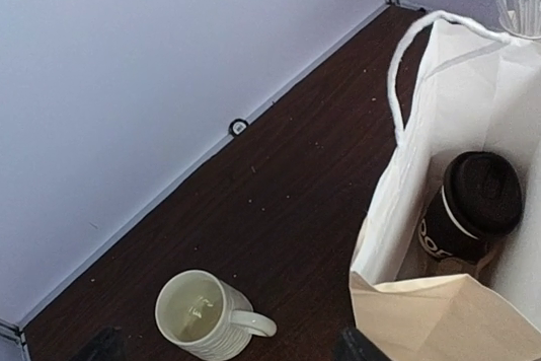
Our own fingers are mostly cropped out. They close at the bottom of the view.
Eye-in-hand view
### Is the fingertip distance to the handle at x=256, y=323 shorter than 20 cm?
nope

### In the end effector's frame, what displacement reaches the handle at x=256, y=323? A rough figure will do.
right 3 cm / down 20 cm / forward 17 cm

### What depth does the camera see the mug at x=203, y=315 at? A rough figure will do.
42 cm

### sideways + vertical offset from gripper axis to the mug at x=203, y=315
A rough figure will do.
left 3 cm / down 26 cm

